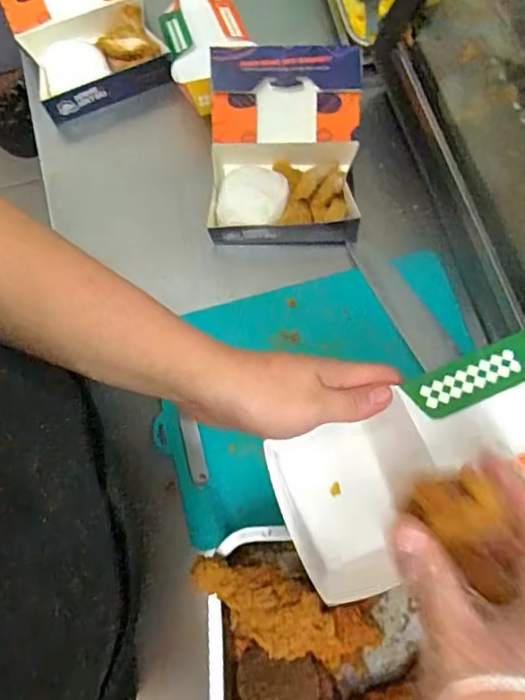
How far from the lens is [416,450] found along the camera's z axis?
44.8 centimetres

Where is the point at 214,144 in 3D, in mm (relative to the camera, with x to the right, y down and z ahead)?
(-57, -245, 646)

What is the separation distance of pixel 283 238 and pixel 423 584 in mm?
443

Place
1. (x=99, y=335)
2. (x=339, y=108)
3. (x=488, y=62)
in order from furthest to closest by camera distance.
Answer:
(x=339, y=108), (x=488, y=62), (x=99, y=335)

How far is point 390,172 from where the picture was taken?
70.2 cm

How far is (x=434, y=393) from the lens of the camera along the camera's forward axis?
42.0 centimetres

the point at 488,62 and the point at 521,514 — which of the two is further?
the point at 488,62

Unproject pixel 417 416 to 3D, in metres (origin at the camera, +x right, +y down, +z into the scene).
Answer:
(0.111, 0.045, 0.419)

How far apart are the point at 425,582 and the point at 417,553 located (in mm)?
14

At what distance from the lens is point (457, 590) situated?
31.1cm

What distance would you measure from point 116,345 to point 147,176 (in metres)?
0.45

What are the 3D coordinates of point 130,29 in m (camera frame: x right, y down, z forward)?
(-0.175, -0.424, 0.695)

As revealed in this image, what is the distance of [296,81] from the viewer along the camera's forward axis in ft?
2.02

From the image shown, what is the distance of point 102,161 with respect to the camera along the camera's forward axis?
0.75 meters

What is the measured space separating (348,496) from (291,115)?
42.1 cm

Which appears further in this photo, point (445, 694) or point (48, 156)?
point (48, 156)

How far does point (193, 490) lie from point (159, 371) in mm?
295

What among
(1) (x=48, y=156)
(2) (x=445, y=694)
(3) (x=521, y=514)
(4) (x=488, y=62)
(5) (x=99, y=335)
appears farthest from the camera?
(1) (x=48, y=156)

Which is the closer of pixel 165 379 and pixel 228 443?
pixel 165 379

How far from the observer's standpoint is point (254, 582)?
0.50m

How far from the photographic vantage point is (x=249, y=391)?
0.38m

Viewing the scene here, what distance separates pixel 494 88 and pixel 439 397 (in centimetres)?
37.1

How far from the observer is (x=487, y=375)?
0.42 meters
